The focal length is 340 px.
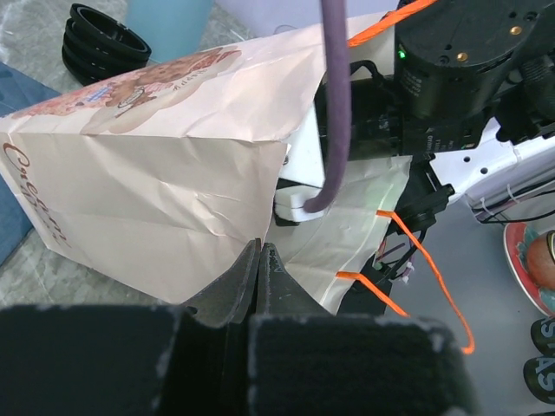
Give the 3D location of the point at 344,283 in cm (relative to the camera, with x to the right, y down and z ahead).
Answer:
(4.4, 4.8, 22.0)

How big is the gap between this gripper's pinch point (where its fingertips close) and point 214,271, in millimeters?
46

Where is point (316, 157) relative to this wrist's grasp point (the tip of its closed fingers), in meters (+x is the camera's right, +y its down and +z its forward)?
(0.026, -0.044, 0.022)

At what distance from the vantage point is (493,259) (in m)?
0.66

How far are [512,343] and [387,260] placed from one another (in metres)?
0.28

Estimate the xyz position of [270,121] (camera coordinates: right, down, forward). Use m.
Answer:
(-0.003, -0.037, 0.143)

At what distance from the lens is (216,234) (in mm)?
172

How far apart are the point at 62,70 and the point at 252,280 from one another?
436mm

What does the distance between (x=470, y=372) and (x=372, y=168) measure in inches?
16.38

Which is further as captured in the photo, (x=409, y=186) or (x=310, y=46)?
(x=409, y=186)

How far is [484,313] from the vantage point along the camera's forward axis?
22.43 inches

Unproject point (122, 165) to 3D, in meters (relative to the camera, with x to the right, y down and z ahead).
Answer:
(-0.083, -0.024, 0.183)

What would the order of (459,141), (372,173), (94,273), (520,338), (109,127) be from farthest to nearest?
1. (520,338)
2. (94,273)
3. (372,173)
4. (459,141)
5. (109,127)

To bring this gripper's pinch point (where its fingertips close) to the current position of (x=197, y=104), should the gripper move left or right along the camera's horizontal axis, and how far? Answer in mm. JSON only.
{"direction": "left", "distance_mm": 33}

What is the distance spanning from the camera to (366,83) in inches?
8.47

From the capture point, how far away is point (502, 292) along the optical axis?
62.3 cm

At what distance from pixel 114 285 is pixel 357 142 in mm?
260

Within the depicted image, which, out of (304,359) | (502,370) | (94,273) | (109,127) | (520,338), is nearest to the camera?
(304,359)

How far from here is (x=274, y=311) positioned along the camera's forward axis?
7.7cm

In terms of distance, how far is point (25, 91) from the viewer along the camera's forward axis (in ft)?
1.20

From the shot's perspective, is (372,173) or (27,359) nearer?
(27,359)

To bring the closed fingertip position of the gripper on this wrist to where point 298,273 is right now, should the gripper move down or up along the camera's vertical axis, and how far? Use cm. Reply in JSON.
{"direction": "down", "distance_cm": 2.4}

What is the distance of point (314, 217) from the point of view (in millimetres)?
161

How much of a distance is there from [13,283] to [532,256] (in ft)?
2.70

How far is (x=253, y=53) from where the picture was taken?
18.1cm

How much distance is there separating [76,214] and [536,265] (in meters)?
0.77

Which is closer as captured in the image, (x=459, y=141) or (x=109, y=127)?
(x=109, y=127)
